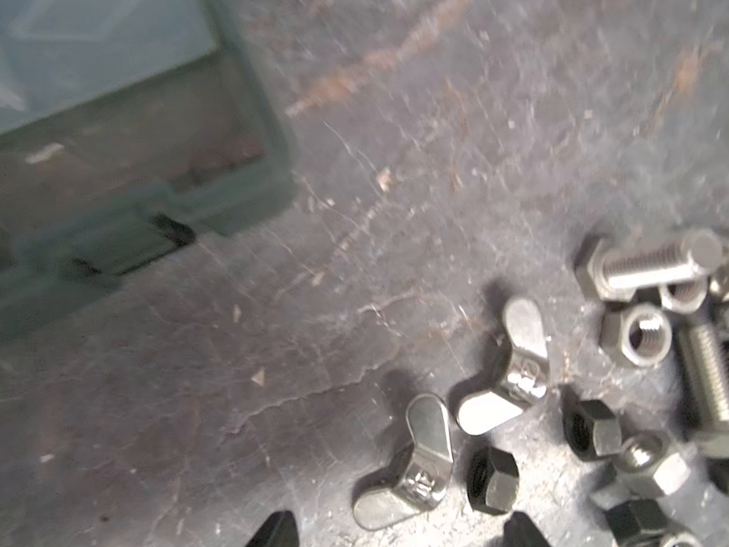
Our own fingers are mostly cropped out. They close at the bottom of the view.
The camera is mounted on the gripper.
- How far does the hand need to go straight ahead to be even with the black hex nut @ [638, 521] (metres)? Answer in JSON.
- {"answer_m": 0.038}
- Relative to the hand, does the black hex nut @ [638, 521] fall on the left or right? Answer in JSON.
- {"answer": "right"}
